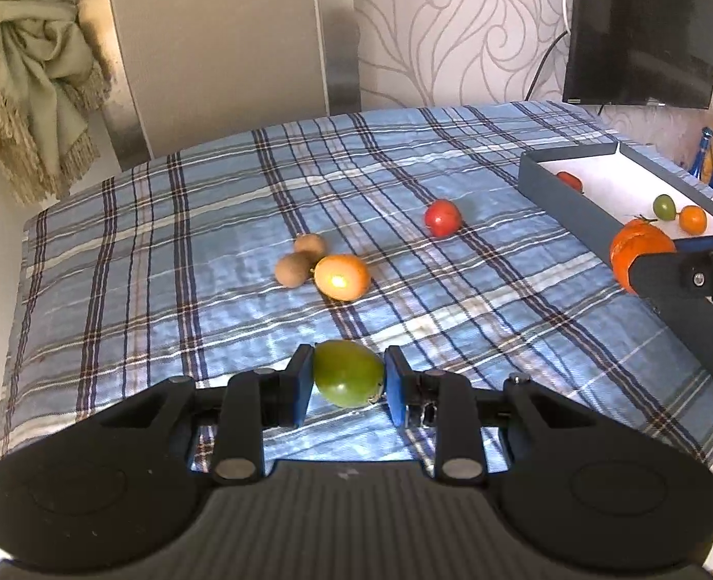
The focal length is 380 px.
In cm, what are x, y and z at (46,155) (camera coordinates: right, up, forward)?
(-37.5, 15.5, 32.8)

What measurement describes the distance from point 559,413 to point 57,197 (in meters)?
0.545

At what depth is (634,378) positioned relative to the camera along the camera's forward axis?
188mm

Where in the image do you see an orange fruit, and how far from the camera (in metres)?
(341,277), 0.253 metres

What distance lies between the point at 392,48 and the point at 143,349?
0.596m

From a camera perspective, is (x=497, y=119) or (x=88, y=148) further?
(x=497, y=119)

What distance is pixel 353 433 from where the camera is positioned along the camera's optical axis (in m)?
0.191

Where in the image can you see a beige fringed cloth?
(16,70)

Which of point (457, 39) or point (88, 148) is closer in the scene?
point (88, 148)

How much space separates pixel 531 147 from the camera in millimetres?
442

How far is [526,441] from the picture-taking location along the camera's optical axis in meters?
0.069

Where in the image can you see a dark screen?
(643, 30)

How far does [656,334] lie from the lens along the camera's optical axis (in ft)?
0.683

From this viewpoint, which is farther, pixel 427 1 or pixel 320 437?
pixel 427 1

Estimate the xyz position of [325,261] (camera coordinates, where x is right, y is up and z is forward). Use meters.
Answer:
(-0.021, 0.019, 0.259)

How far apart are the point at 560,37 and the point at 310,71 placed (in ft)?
1.699

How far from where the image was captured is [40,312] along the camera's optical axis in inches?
10.81

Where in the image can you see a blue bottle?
(702,151)

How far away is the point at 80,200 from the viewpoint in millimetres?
362

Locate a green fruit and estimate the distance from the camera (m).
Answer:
(348, 373), 0.143 m

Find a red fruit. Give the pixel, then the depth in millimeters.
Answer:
(442, 218), 299 millimeters

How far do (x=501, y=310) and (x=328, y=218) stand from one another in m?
0.175

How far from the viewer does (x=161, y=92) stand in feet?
1.457
